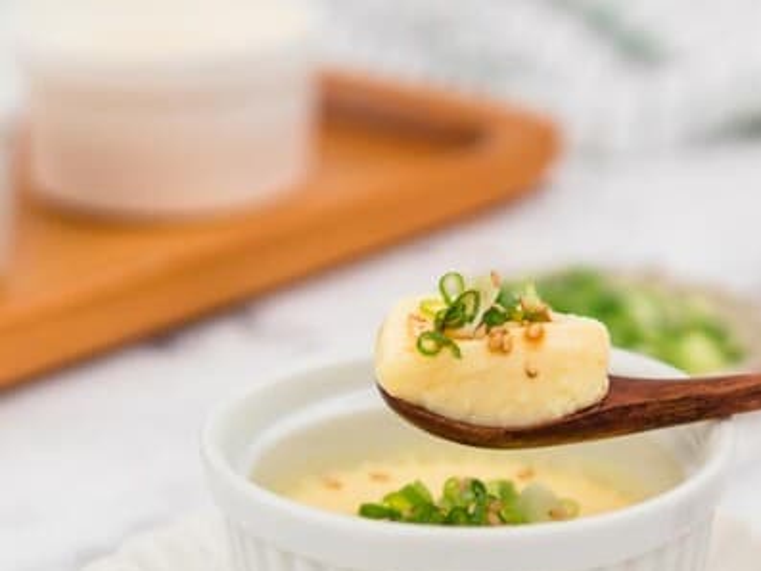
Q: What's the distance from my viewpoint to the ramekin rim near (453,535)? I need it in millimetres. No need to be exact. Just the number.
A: 457
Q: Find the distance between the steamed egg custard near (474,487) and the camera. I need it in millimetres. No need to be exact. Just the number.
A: 485
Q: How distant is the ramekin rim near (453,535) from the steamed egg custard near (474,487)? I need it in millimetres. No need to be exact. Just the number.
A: 30
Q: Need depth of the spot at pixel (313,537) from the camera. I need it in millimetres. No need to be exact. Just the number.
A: 465
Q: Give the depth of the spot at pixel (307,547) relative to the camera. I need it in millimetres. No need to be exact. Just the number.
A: 467
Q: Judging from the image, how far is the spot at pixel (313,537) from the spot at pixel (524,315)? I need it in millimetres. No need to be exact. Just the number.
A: 54
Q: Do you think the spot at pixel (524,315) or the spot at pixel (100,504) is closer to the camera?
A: spot at pixel (524,315)
